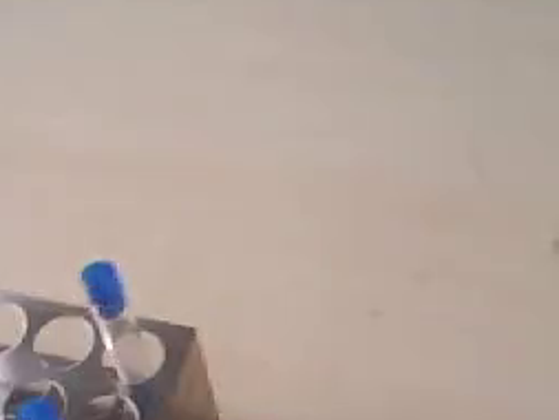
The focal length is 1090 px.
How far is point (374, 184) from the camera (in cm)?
51.8
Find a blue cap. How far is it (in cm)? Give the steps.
Position in the image: (100, 279)
Endpoints: (95, 261), (114, 318)
Size in pixels = √((114 - 95)² + (318 - 261)²) = 60 px
Actual size ≈ 1.9 cm
Depth = focal length · actual size / size in pixels = 1090 · 1.9 / 60 = 34.5 cm
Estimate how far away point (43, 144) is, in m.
0.581
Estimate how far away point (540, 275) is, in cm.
46.7
